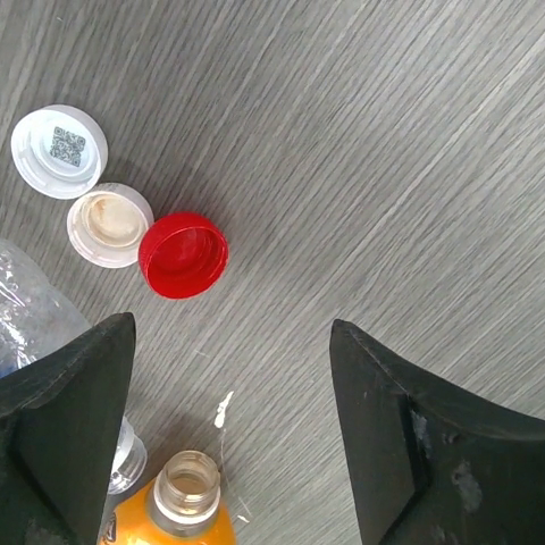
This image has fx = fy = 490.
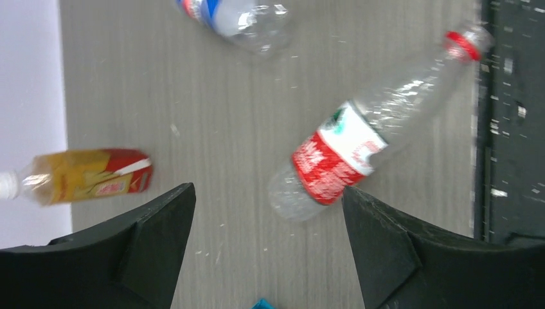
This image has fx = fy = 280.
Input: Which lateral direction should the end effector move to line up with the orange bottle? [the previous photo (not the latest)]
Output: left
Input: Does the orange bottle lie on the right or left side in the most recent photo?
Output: left
